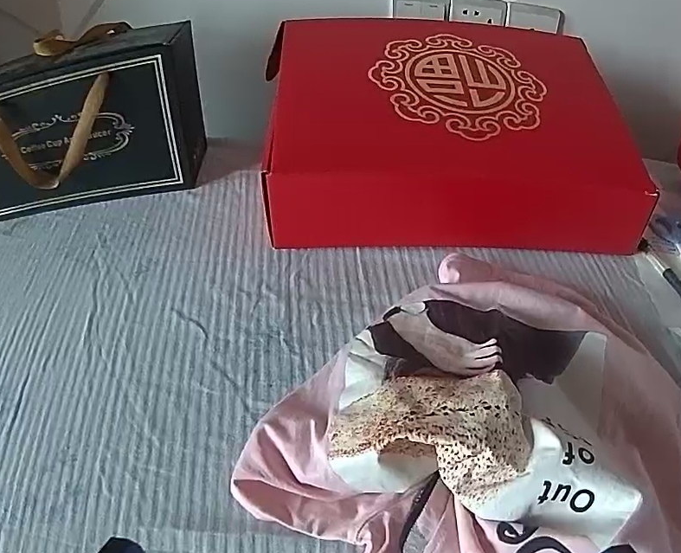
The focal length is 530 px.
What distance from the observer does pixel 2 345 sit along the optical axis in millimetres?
451

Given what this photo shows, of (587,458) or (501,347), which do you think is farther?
(501,347)

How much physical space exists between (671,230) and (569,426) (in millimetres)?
404

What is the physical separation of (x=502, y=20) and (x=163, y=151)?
557 millimetres

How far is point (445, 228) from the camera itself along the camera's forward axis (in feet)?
1.73

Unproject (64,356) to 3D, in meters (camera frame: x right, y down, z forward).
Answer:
(-0.253, 0.062, 0.438)

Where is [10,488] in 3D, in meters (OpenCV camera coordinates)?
(-0.262, 0.150, 0.336)

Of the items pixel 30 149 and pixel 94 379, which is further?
pixel 30 149

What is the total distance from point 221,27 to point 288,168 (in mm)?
433

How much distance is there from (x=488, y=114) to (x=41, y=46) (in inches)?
20.77

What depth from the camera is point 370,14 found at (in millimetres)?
764

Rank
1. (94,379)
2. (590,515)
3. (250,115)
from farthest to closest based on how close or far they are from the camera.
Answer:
1. (250,115)
2. (94,379)
3. (590,515)

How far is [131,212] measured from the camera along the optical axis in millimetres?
609

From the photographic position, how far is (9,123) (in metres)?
0.54

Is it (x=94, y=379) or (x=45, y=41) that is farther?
(x=45, y=41)

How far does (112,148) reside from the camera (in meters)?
0.59

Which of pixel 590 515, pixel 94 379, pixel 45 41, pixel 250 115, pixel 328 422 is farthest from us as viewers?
pixel 250 115

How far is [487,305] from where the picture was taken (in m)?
0.44

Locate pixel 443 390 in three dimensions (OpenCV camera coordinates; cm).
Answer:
(6.2, 6.8, 31.2)

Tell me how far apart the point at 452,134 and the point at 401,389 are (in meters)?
0.29

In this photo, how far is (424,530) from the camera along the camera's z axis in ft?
0.92

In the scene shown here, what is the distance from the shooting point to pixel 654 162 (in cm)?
75.4

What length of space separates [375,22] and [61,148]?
404mm
